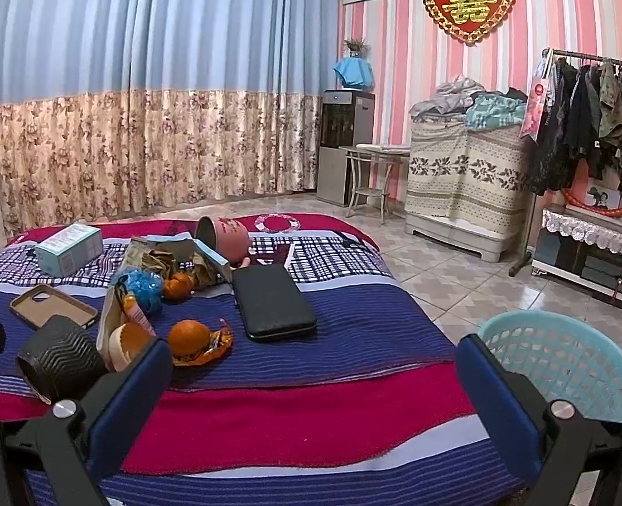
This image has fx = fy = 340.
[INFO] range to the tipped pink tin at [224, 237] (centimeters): 49.5
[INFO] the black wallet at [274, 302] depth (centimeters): 41.5
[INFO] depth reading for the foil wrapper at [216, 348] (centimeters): 33.4
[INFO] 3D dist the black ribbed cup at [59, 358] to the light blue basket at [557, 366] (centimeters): 63.3
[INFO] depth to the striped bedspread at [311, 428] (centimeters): 25.7
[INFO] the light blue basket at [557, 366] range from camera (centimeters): 41.3
